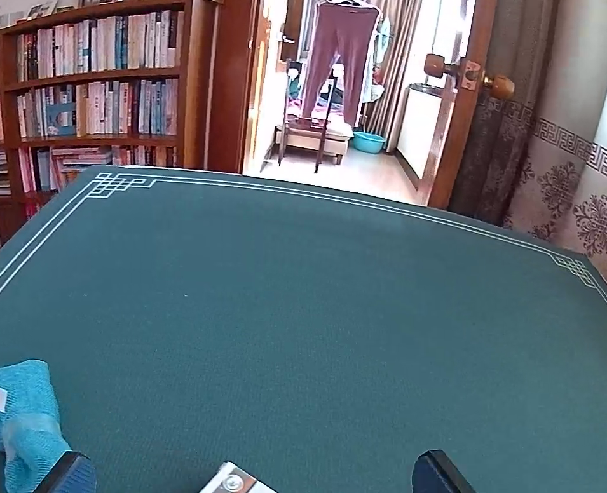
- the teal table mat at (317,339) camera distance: 0.27 metres
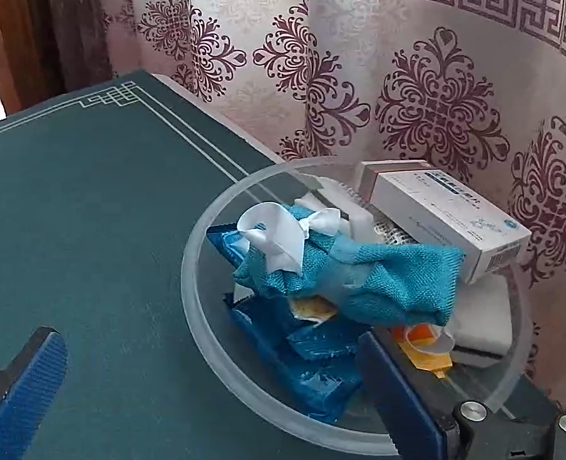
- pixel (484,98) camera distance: 0.26 metres
